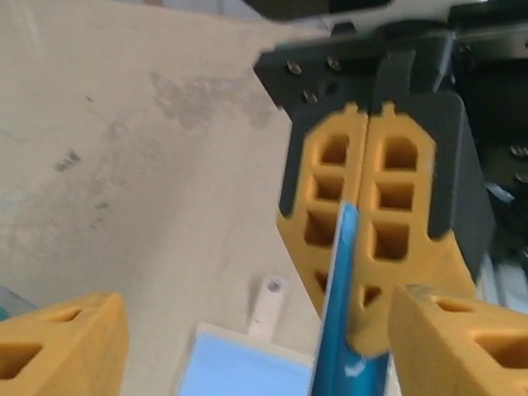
lateral offset of the blue card seen at (x=335, y=325) from the gripper fingers? Answer: Right 2.1 centimetres.
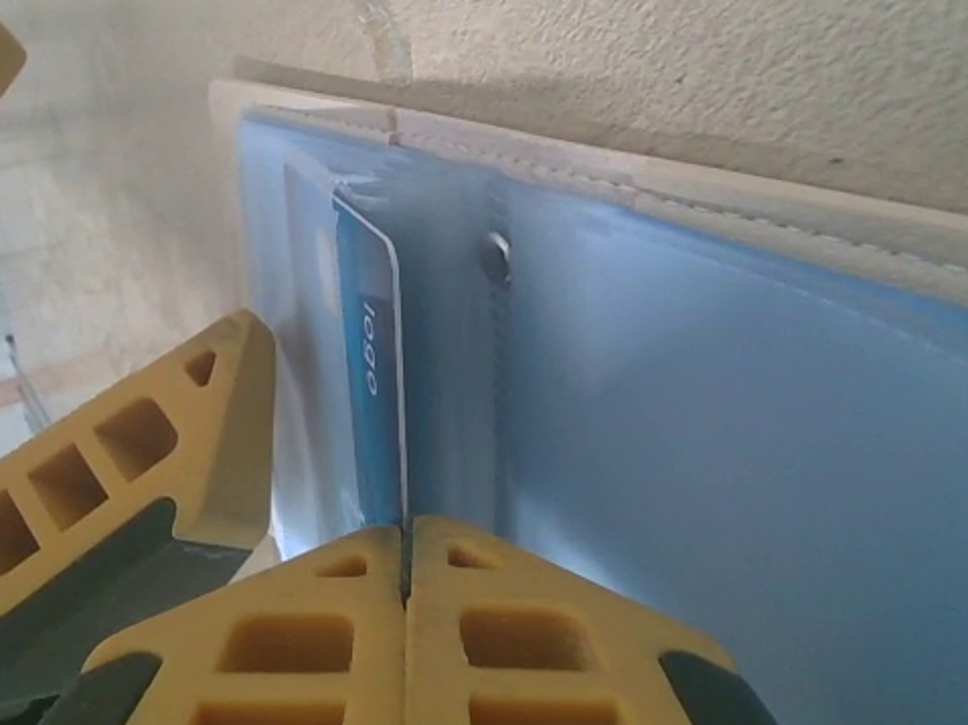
lateral offset of the blue plastic credit card seen at (x=377, y=379) from the gripper fingers? Answer: Left 0.5 centimetres.
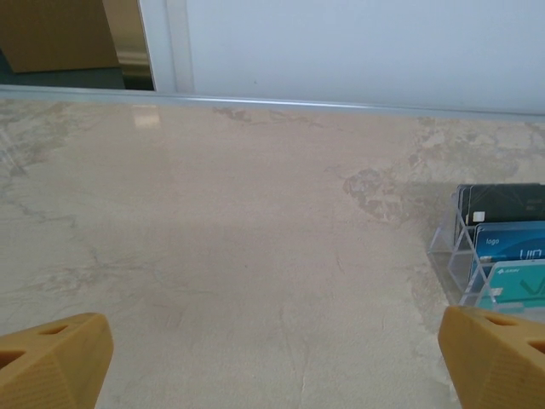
lateral offset of the teal card seen at (x=515, y=285) from the gripper fingers? Answer: Right 20.2 centimetres.
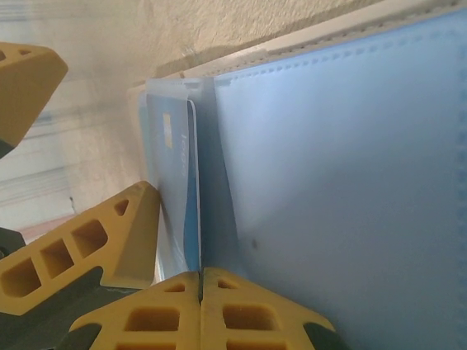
lateral offset of the holder seen at (x=335, y=178) from the gripper fingers? Answer: Right 2.4 centimetres.
